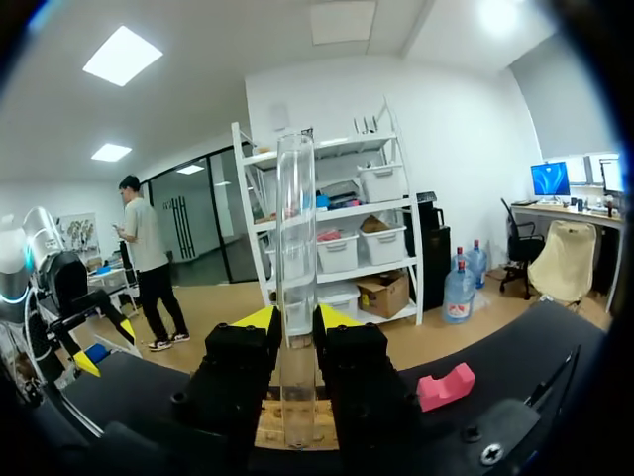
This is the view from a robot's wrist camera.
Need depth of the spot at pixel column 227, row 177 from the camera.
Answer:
322 cm.
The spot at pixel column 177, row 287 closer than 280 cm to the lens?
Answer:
No.
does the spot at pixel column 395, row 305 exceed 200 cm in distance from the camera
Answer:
No.
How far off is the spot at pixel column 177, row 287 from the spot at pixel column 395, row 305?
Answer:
390 cm.
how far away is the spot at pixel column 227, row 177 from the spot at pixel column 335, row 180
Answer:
216 cm.
